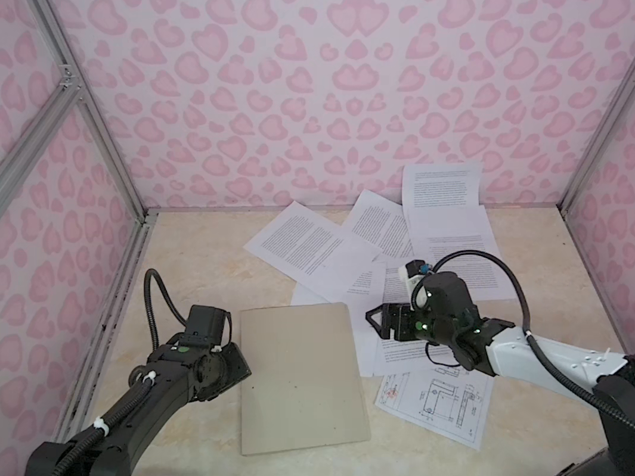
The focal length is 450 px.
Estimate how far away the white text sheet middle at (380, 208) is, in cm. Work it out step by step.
Endpoints: (355, 203), (405, 214)
True size ≈ 14.0 cm
Size in the image = √((405 − 355)² + (214 − 203)²) = 51 px
Distance from the camera = focal length × true size ÷ size in the image = 450 × 14.0 ÷ 51 = 123.5 cm
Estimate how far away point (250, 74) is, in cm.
97.4
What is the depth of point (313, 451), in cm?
83.2
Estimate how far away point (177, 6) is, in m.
0.870
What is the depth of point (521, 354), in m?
0.594
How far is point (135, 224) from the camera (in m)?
1.264
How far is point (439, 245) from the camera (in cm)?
115.1
